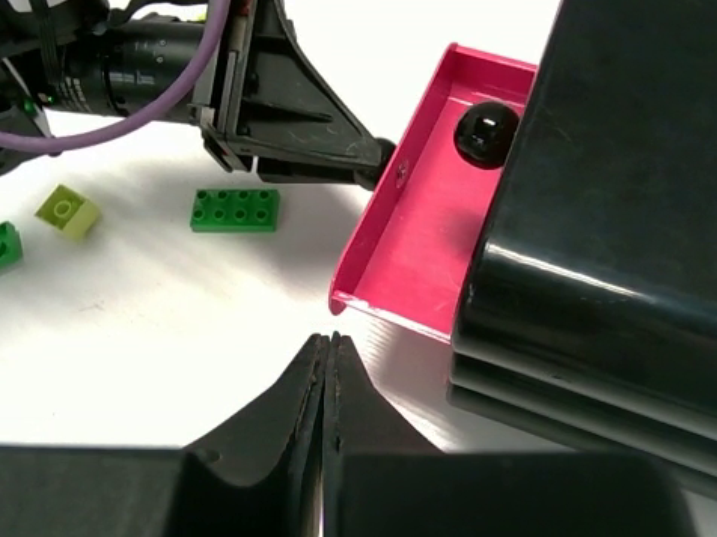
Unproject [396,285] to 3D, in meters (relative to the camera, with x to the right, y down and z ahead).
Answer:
(0.021, 0.009, 0.320)

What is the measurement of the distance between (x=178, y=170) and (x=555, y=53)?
31.8 centimetres

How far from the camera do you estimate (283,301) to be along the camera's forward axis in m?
0.410

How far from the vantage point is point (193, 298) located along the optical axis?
42.0 centimetres

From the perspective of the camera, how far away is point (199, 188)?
45.4 cm

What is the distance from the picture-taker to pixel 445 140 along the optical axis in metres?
0.352

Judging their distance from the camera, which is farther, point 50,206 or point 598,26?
point 50,206

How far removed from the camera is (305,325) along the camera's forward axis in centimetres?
40.1

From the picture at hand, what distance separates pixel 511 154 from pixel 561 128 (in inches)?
0.83

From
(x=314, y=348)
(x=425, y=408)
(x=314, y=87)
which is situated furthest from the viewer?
(x=425, y=408)

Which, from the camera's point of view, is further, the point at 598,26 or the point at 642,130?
the point at 598,26

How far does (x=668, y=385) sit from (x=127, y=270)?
367mm

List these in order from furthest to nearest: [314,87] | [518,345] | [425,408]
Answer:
[425,408] → [314,87] → [518,345]

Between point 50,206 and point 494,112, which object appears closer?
point 494,112

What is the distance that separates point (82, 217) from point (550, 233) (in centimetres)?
36.2

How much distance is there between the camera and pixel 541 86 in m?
0.233

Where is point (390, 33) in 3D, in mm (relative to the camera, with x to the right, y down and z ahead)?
(27, -196, 496)

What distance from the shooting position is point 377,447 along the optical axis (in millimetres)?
80

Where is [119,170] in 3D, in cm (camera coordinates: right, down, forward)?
(-19.2, -7.9, 47.4)

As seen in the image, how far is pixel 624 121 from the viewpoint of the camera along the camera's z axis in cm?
22.1

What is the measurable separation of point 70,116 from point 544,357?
45.7cm

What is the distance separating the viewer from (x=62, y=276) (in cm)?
44.1

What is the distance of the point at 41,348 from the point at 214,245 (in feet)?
0.471
